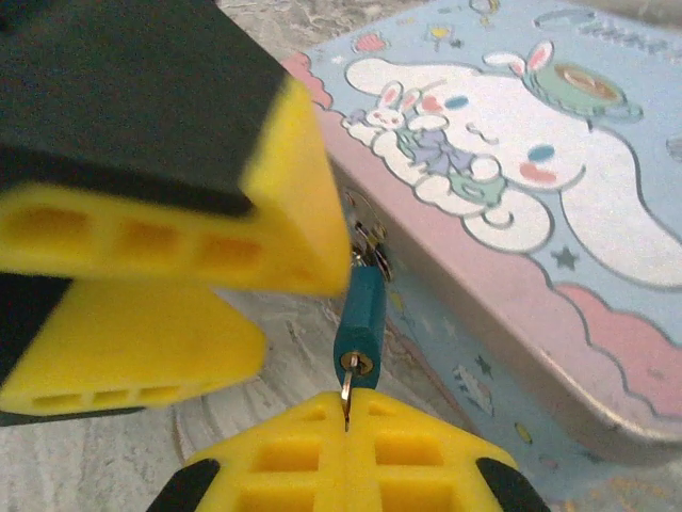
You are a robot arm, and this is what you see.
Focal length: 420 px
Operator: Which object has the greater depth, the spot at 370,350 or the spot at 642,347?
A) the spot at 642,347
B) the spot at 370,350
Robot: B
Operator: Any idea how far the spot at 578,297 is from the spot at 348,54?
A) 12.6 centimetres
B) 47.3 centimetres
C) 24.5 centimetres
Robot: A
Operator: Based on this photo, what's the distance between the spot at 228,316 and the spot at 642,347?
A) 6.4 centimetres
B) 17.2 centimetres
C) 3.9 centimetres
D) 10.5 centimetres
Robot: D
